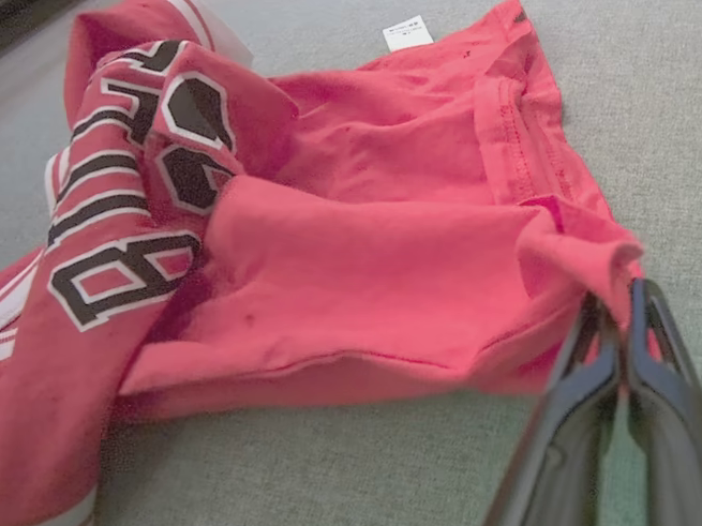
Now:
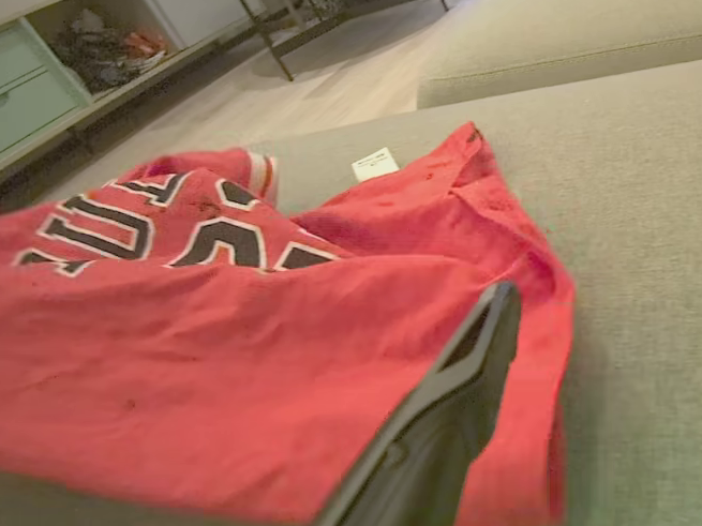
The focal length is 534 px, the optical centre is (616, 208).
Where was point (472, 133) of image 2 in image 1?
[518, 10]
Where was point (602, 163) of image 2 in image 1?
[658, 62]
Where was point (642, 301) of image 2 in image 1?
[698, 217]
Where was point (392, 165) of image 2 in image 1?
[426, 36]
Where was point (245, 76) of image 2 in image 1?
out of view
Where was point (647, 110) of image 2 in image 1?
out of view
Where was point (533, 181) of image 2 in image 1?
[582, 73]
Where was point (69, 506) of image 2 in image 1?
hidden
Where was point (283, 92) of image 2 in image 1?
out of view
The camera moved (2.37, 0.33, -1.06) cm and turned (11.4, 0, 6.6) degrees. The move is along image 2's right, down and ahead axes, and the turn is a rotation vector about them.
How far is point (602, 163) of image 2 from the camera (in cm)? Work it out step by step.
Match in image 1: (658, 62)
Lens distortion: small
With the camera's turn undone = (658, 62) rotated by (-11.4, 0, -6.6) degrees = (646, 168)
Shift in x = 646 - 602 = 44 px
Pixels from centre = 646 - 616 = 30 px
Depth = (focal length · move right - pixels from centre · move ahead) / shift = (534 · 2.37 - 30 · (-1.06)) / 44 = (1265.58 - (-31.8)) / 44 = 1297.38 / 44 = 29.5 cm
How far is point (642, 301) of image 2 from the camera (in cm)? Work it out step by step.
Match in image 1: (698, 217)
Lens distortion: small
With the camera's turn undone = (698, 217) rotated by (-11.4, 0, -6.6) degrees = (707, 315)
Shift in x = 707 - 642 = 65 px
Pixels from centre = 707 - 616 = 91 px
Depth = (focal length · move right - pixels from centre · move ahead) / shift = (534 · 2.37 - 91 · (-1.06)) / 65 = (1265.58 - (-96.46)) / 65 = 1362.04 / 65 = 21.0 cm
